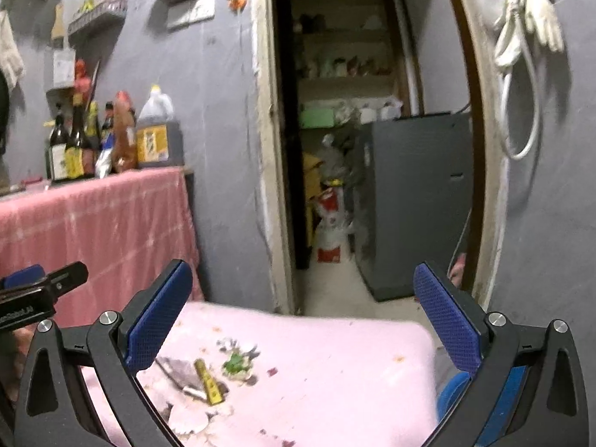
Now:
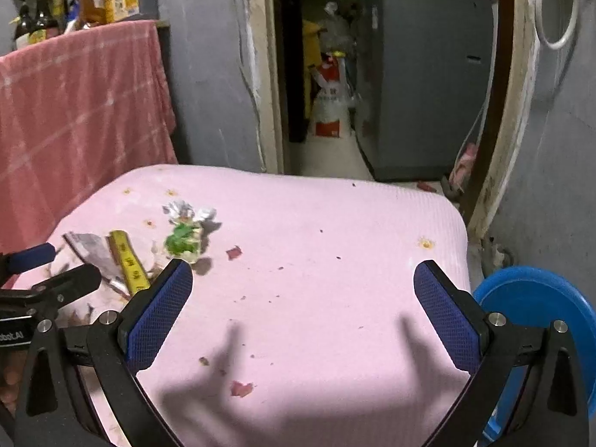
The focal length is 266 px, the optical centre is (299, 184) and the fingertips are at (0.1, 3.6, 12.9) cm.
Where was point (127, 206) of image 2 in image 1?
[182, 336]
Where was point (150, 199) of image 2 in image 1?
[200, 332]
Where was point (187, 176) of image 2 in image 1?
[226, 316]
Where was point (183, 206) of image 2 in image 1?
[232, 341]
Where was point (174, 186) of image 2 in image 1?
[218, 324]
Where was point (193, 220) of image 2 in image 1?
[242, 351]
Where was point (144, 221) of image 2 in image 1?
[199, 349]
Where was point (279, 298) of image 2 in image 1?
[305, 397]
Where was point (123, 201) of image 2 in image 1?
[177, 332]
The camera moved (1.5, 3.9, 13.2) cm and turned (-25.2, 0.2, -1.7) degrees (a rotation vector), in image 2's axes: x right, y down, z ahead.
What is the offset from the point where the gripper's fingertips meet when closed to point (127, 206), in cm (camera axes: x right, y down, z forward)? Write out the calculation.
In image 1: (182, 336)
Lens distortion: significant, but it mostly cancels in the depth
With the camera's turn undone = (182, 336) rotated by (25.2, -0.2, 1.7) degrees = (194, 202)
Parallax in x = 194 - 127 = 67 px
Pixels from centre = 194 - 299 = -105 px
Depth = (focal length * move right - pixels from centre * move ahead) / parallax = (266 * 1.5 - (-105) * 13.2) / 67 = (399 - (-1386)) / 67 = 1785 / 67 = 26.6 cm
Right of the camera: about -20.4 cm
Down from the camera: about 2.7 cm
From the fingertips = (right, down, depth) - fingertips = (-20.4, 2.7, 26.6) - (0.1, 3.6, 12.9) = (-20.5, -0.9, 13.7) cm
Would the fingertips close on that exact spot? no
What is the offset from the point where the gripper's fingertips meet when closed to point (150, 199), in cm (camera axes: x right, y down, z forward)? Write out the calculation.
In image 1: (200, 332)
Lens distortion: significant, but it mostly cancels in the depth
With the camera's turn undone = (200, 332) rotated by (25.2, -0.2, 1.7) degrees = (209, 200)
Parallax in x = 209 - 150 = 59 px
Pixels from centre = 209 - 299 = -90 px
Depth = (focal length * move right - pixels from centre * move ahead) / parallax = (266 * 1.5 - (-90) * 13.2) / 59 = (399 - (-1188)) / 59 = 1587 / 59 = 26.9 cm
Right of the camera: about -17.1 cm
Down from the camera: about 1.8 cm
From the fingertips = (right, down, depth) - fingertips = (-17.1, 1.8, 26.9) - (0.1, 3.6, 12.9) = (-17.2, -1.8, 14.0) cm
Would the fingertips close on that exact spot? no
